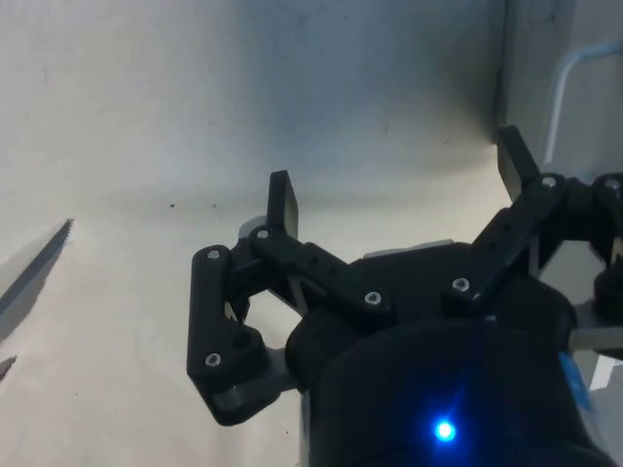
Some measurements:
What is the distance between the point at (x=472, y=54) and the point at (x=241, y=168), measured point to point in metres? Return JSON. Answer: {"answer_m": 0.231}
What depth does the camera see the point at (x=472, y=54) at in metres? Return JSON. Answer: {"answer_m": 0.522}
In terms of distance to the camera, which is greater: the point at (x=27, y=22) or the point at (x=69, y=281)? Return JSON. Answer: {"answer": "point at (x=69, y=281)"}
